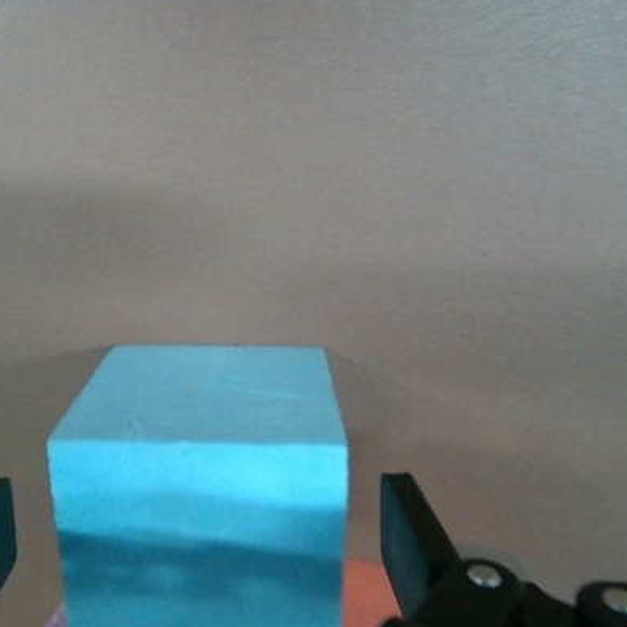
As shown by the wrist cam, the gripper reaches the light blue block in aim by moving up.
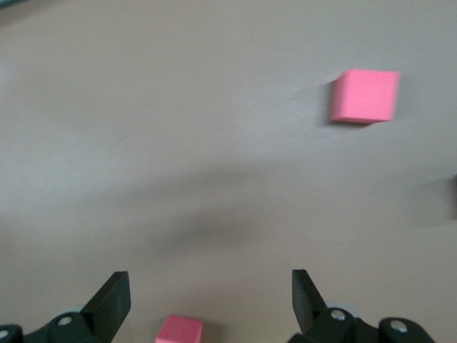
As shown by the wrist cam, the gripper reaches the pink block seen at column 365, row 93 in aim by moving up.
